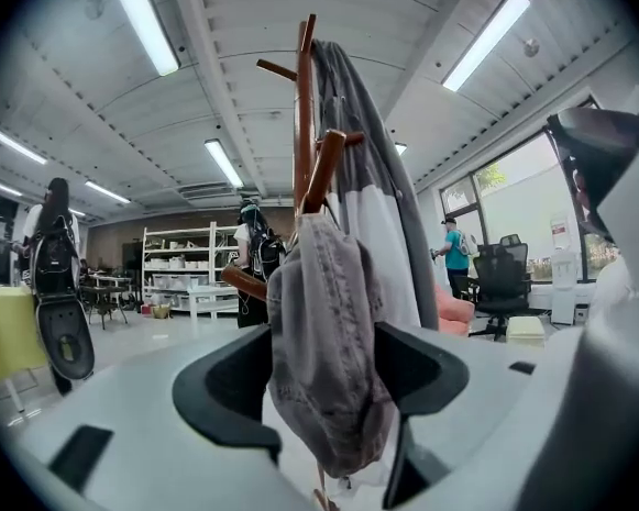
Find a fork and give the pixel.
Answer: Not in view.
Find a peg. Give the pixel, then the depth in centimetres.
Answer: (323, 175), 13 centimetres
